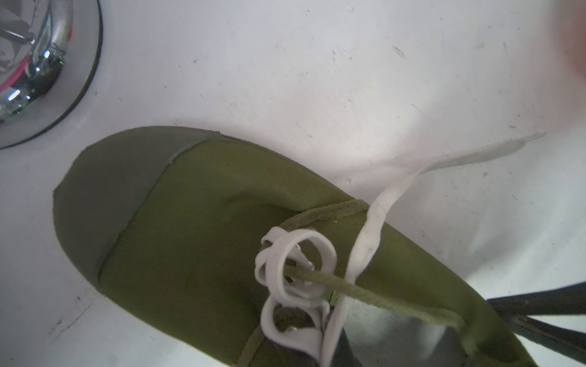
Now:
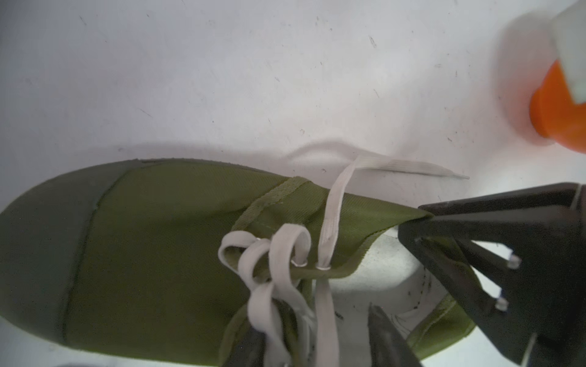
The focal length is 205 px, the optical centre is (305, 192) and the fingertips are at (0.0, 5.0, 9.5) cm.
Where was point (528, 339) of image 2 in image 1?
out of view
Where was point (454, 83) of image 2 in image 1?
[504, 57]
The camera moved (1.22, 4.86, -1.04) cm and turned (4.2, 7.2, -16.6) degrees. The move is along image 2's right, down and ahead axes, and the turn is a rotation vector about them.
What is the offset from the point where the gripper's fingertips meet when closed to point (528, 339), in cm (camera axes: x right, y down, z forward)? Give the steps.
In image 1: out of view, so can't triangulate
Depth ≈ 8.7 cm
Right of the camera ≈ 9.6 cm
Down from the camera ≈ 5.9 cm
From the fingertips = (right, down, depth) - fingertips = (9.6, 5.9, 8.7) - (0.0, 5.0, 9.5) = (9.6, 0.9, -0.8) cm
If I closed now, would that point be between the fingertips? no
